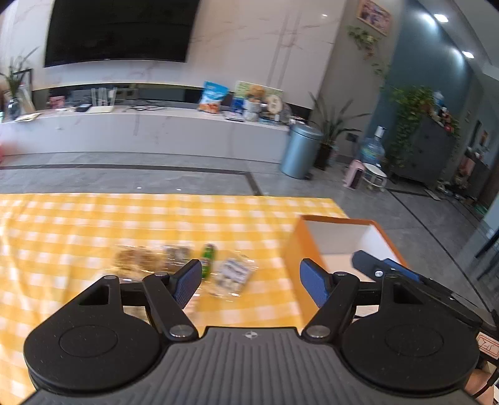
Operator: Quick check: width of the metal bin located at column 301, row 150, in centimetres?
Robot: 23.2 centimetres
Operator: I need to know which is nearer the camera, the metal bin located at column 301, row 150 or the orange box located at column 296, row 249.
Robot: the orange box
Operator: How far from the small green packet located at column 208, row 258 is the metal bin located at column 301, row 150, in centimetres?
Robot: 139.7 centimetres
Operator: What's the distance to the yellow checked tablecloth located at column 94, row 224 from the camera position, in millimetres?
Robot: 427 millimetres
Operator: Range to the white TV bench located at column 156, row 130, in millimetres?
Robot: 1458 millimetres
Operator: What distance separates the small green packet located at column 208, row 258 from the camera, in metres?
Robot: 0.421 metres
